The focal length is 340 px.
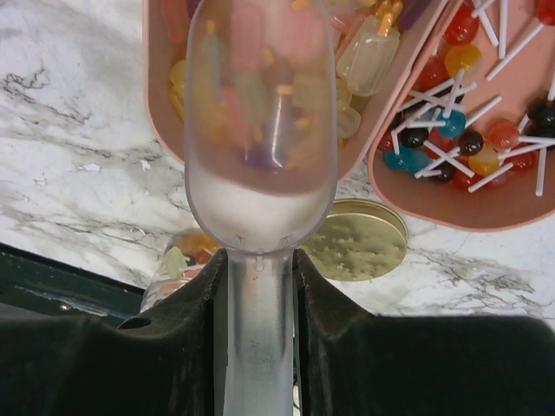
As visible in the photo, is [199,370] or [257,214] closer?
[199,370]

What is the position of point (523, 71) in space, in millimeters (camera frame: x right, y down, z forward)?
(111, -63, 153)

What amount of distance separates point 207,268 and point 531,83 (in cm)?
16.7

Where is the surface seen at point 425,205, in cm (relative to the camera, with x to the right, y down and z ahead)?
(7.8, -0.2, 18.3)

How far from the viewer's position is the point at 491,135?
172 mm

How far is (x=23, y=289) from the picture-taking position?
387mm

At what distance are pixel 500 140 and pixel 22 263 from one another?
434 millimetres

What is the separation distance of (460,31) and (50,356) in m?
0.167

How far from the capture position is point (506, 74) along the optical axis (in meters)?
0.155

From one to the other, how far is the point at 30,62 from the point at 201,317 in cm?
19.8

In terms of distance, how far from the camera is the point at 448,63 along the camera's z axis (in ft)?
0.482

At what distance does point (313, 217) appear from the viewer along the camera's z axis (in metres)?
0.133

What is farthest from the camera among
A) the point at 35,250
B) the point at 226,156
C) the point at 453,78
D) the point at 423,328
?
the point at 35,250

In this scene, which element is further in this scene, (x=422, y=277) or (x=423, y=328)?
(x=422, y=277)

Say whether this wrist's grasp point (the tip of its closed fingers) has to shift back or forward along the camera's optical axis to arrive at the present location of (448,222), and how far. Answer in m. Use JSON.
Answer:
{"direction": "forward", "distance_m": 0.030}

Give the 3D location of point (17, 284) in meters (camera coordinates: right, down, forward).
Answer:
(-0.300, 0.085, 0.384)

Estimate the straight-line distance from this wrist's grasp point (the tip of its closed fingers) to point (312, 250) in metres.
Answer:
0.115

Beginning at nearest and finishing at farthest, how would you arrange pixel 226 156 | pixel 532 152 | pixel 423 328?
1. pixel 423 328
2. pixel 226 156
3. pixel 532 152

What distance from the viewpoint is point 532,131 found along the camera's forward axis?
0.168m

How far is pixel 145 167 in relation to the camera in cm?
23.5

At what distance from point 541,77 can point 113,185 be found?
266 mm

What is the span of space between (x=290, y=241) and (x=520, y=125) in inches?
5.35

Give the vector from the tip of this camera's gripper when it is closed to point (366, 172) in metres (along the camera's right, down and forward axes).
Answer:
(0.061, -0.043, 0.067)

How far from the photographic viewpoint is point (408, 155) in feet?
0.613

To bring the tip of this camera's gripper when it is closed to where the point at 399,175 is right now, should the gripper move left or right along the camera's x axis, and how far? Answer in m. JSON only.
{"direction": "right", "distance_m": 0.073}

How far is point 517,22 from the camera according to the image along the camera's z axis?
0.139m

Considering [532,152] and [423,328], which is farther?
[532,152]
